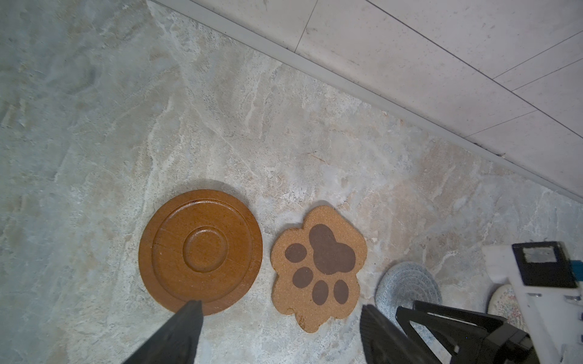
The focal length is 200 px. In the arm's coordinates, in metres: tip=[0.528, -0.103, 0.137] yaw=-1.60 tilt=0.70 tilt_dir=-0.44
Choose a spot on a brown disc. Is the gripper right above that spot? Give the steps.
Brown disc: pixel (201, 243)
Going straight down, the gripper lands at: (247, 263)
Error right in the image ≈ -0.044 m
Error up in the image ≈ 0.020 m
Image right, in the arm's axes = (cos(yaw), sin(yaw)) = (cos(-1.60), sin(-1.60)) = (-0.029, -1.000)
Image up, in the arm's axes = (-sin(yaw), cos(yaw)) = (1.000, -0.029)
Move = error right × image right + error up × image up = -0.044 × (-0.029, -1.000) + 0.020 × (1.000, -0.029) = (0.021, 0.043) m
New position = tip + move = (0.528, -0.103) + (0.021, 0.043) = (0.549, -0.060) m
Length of the move = √(0.021² + 0.043²) = 0.048 m
Lined up (within 0.02 m)? 0.048 ≥ 0.02, so no
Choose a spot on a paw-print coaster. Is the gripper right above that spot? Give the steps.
Paw-print coaster: pixel (318, 254)
Going straight down, the gripper lands at: (247, 263)
Error right in the image ≈ 0.081 m
Error up in the image ≈ 0.004 m
Image right, in the arm's axes = (cos(yaw), sin(yaw)) = (cos(-1.60), sin(-1.60)) = (-0.029, -1.000)
Image up, in the arm's axes = (-sin(yaw), cos(yaw)) = (1.000, -0.029)
Move = error right × image right + error up × image up = 0.081 × (-0.029, -1.000) + 0.004 × (1.000, -0.029) = (0.002, -0.081) m
New position = tip + move = (0.528, -0.103) + (0.002, -0.081) = (0.530, -0.184) m
Length of the move = √(0.002² + (-0.081)²) = 0.081 m
Lined up (within 0.02 m)? 0.081 ≥ 0.02, so no
